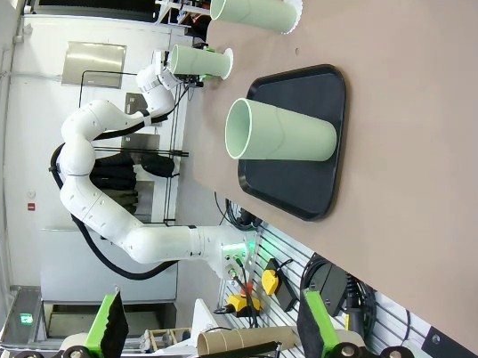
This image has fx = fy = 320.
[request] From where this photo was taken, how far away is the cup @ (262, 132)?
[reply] It's about 41.5cm away.
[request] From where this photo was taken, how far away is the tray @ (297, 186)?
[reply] It's about 57.4cm away.
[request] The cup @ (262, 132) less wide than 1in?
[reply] No
